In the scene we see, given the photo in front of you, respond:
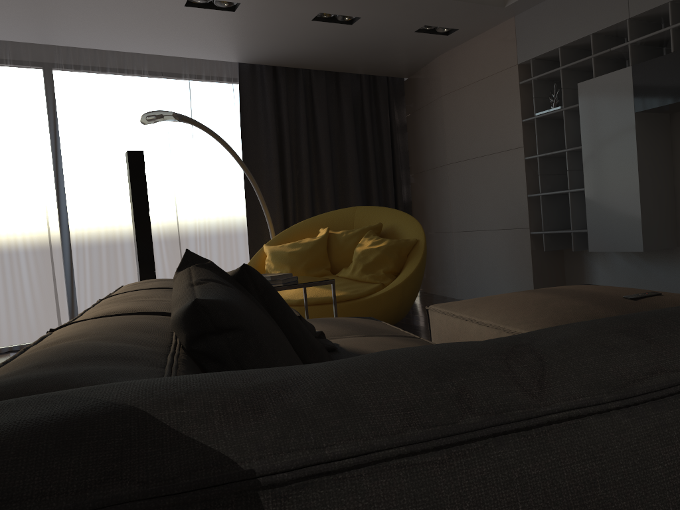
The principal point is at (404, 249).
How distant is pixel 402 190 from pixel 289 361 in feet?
19.5

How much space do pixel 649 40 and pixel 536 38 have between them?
40.5 inches

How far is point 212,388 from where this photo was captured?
18.5 inches

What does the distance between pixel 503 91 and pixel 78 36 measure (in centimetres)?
350

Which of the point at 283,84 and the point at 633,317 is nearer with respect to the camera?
the point at 633,317

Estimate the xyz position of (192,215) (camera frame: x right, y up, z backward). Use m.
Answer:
(-2.11, 0.34, -5.82)

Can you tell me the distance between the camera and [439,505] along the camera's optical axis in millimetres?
417

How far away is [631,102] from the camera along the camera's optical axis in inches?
159

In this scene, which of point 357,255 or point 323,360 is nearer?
point 323,360

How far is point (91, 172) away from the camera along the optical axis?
17.4ft

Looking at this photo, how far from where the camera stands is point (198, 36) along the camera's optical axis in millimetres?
4838

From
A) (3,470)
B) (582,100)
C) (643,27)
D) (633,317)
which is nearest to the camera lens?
(3,470)

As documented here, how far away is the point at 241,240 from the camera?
6.14m

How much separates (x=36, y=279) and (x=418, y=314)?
3344 mm

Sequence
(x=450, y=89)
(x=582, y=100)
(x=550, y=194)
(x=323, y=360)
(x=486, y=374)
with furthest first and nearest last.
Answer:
(x=450, y=89) → (x=550, y=194) → (x=582, y=100) → (x=323, y=360) → (x=486, y=374)

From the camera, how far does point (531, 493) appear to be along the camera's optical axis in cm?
44

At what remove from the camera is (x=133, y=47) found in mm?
4968

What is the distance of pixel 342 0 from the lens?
14.1 ft

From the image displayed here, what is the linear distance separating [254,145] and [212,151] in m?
0.45

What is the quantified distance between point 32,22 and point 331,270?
111 inches

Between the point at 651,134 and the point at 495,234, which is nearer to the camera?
the point at 651,134

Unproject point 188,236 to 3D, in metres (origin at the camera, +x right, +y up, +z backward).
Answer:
(-2.16, 0.13, -5.85)

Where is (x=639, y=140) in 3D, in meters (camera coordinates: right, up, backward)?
(1.63, 0.75, -4.04)
